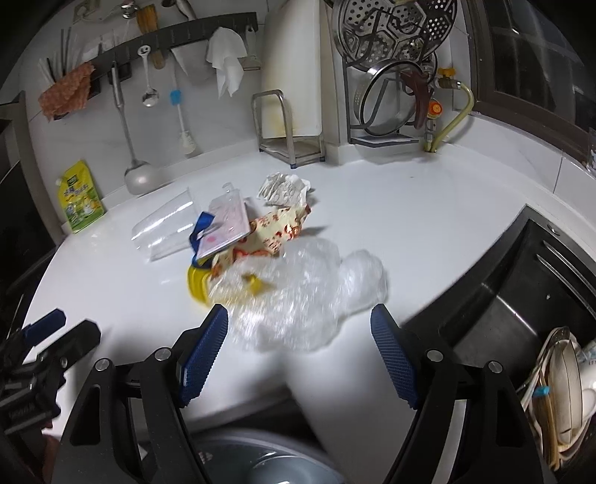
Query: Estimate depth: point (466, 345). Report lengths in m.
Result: about 0.139 m
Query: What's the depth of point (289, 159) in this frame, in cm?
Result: about 44.0 cm
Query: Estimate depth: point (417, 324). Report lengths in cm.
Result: about 16.1 cm
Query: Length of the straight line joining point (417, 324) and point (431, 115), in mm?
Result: about 521 mm
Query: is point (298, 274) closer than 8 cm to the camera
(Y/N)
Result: N
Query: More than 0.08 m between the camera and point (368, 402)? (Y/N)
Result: Y
